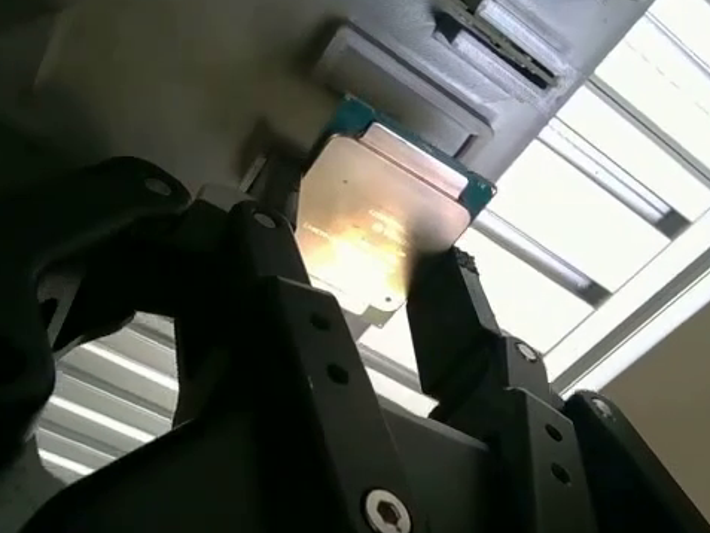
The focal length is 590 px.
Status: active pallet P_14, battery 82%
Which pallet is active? The active pallet is P_14.
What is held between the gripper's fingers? CPU
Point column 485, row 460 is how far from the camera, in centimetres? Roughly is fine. 9cm.
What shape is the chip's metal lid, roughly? Square
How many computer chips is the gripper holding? Just one
